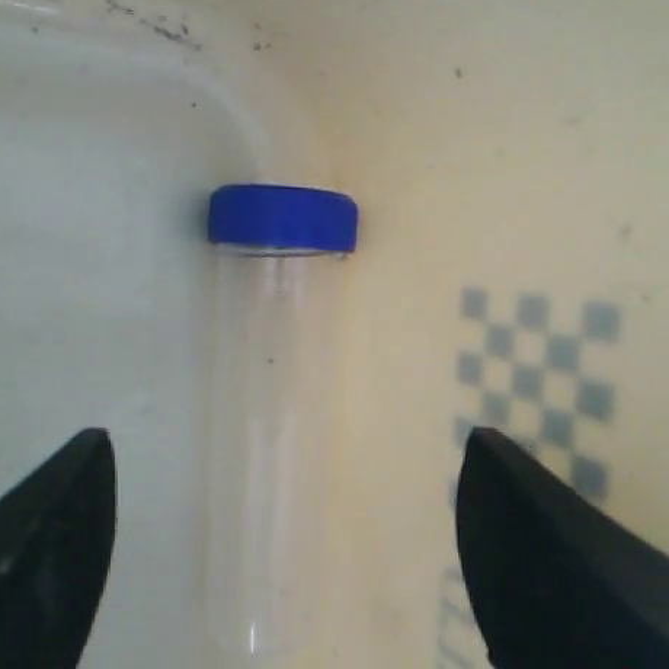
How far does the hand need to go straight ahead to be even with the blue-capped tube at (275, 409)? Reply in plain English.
The forward distance from the fingertips along the gripper's axis to the blue-capped tube at (275, 409) is 2.6 inches.
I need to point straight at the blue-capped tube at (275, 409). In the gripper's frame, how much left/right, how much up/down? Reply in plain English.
The in-plane displacement from the gripper axis to the blue-capped tube at (275, 409) amounts to 0.1 inches left and 0.9 inches down.
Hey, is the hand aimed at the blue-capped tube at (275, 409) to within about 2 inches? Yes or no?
Yes
